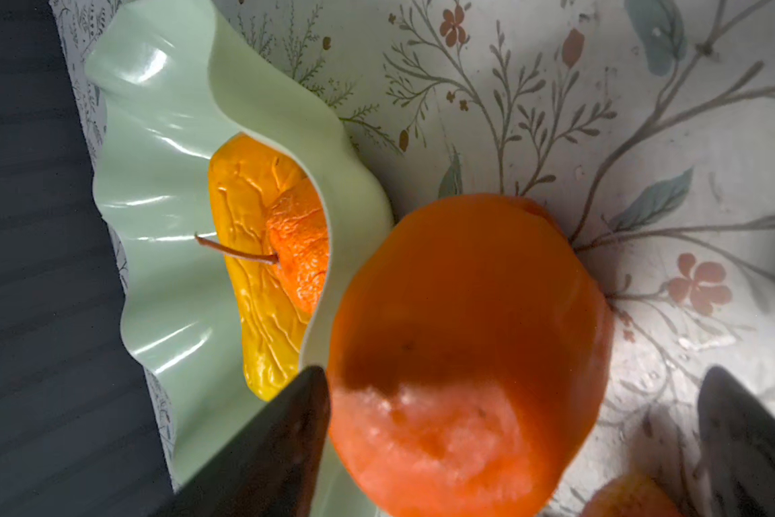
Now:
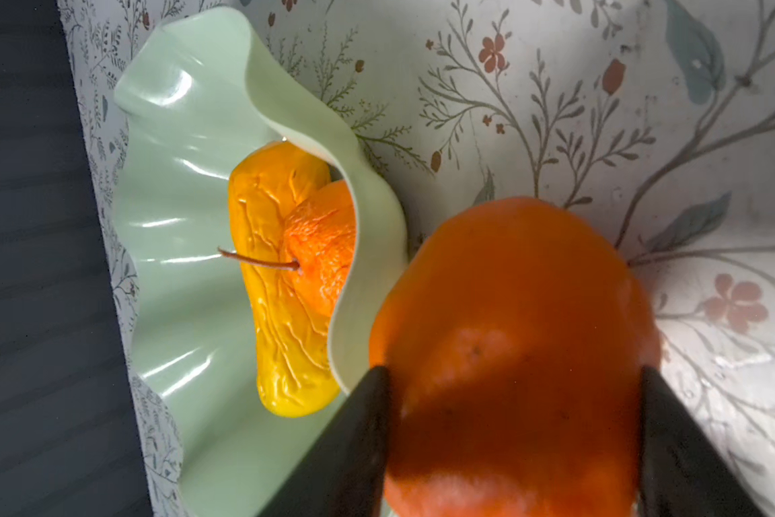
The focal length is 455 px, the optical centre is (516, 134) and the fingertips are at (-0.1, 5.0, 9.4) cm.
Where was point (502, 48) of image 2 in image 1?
[462, 21]
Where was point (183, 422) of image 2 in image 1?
[178, 400]
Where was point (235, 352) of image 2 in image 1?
[223, 337]
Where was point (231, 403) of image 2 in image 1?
[222, 384]
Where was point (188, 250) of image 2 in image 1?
[181, 227]
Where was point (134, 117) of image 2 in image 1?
[111, 95]
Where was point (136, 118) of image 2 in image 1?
[112, 95]
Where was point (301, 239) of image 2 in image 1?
[281, 235]
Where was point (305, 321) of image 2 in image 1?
[290, 313]
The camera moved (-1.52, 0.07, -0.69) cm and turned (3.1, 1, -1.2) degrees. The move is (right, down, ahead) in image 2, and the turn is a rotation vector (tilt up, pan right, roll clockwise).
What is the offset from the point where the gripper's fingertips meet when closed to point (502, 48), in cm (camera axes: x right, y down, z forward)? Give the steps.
Match in image 1: (462, 21)
Lens distortion: small
Corrected for the turn = (462, 21) rotated by (-3.1, -1, 1.2) degrees = (457, 45)
Parallax in x = 457 - 502 = -45 px
Pixels from centre = 457 - 516 = -59 px
Depth = (focal length * move right - pixels from centre * move ahead) / parallax = (455 * (-1.52) - (-59) * (-0.69)) / (-45) = (-691.6 - 40.71) / (-45) = -732.31 / (-45) = 16.3 cm
Right of the camera ≈ -0.5 cm
Down from the camera ≈ -2.9 cm
From the fingertips = (right, down, depth) - fingertips = (-0.5, -2.9, 16.3) - (-0.1, 5.0, 9.4) = (-0.4, -7.9, 6.9) cm
Between the fingers? no
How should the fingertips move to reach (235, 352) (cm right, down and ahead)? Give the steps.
Match in image 1: (223, 337)
Lens distortion: small
Corrected for the turn = (223, 337) rotated by (-3.1, -1, 1.2) degrees = (199, 363)
Parallax in x = 199 - 235 = -36 px
Pixels from centre = 199 - 516 = -317 px
Depth = (focal length * move right - pixels from centre * move ahead) / parallax = (455 * (-1.52) - (-317) * (-0.69)) / (-36) = (-691.6 - 218.73) / (-36) = -910.33 / (-36) = 25.3 cm
Right of the camera ≈ -15.6 cm
Down from the camera ≈ 11.4 cm
From the fingertips = (right, down, depth) - fingertips = (-15.6, 11.4, 25.3) - (-0.1, 5.0, 9.4) = (-15.5, 6.4, 15.9) cm
Between the fingers? no
